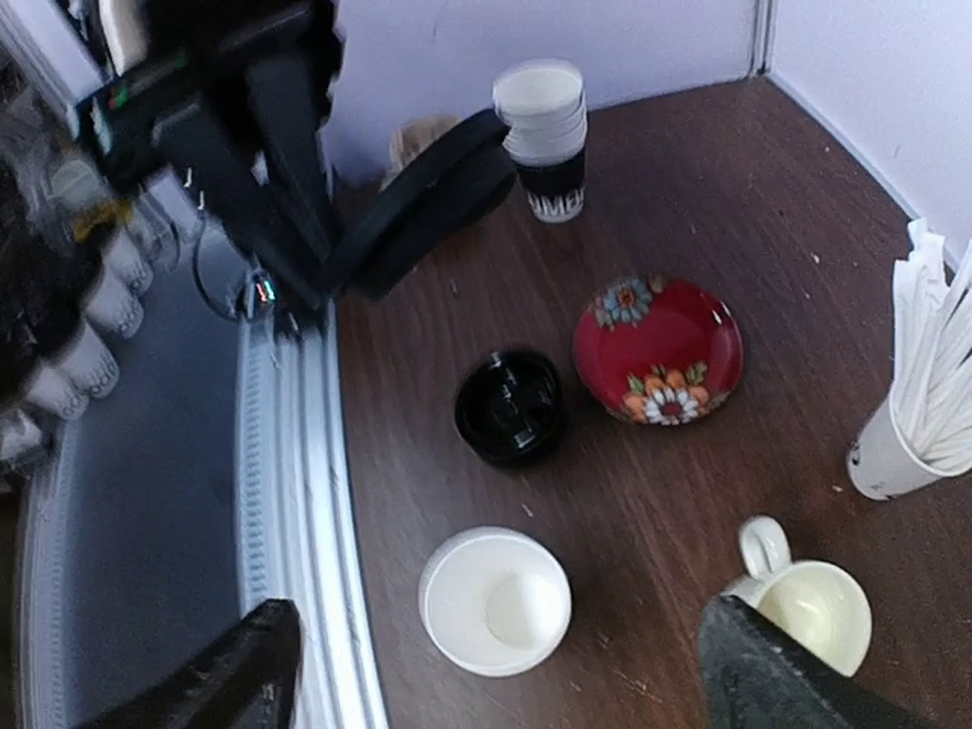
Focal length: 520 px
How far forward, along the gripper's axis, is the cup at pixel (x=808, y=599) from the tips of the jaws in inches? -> 5.6 inches
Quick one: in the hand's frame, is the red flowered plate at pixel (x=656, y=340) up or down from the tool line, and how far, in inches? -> down: 3.2 inches
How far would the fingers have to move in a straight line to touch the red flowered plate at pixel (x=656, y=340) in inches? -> 15.9 inches
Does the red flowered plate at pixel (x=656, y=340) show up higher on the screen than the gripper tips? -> yes
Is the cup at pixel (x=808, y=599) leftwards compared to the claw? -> no
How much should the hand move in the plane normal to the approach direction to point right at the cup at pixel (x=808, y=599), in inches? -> right: 8.9 inches, down: 7.5 inches
